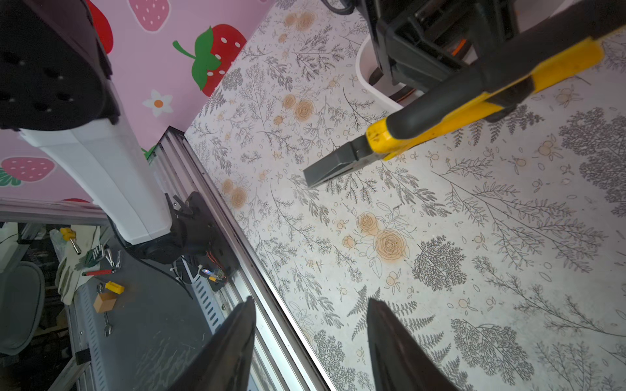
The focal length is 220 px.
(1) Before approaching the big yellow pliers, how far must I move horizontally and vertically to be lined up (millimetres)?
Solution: 102 mm right; 97 mm up
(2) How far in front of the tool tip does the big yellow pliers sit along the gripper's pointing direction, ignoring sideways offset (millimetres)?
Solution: 45 mm
